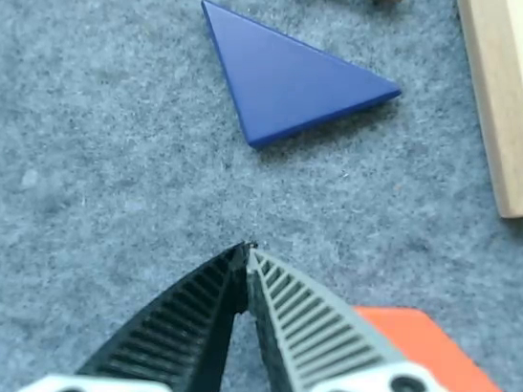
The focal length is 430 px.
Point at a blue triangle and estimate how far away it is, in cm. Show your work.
Location: (290, 86)
Edge pixels: (257, 146), (303, 43)
Size in the image = √((303 − 257)² + (146 − 43)²) = 113 px
True size ≈ 3.2 cm
Distance from the camera = focal length × true size ÷ size in the image = 430 × 3.2 ÷ 113 = 12.2 cm
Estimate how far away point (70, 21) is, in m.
0.14
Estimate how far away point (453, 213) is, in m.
0.13
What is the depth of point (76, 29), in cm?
14.4
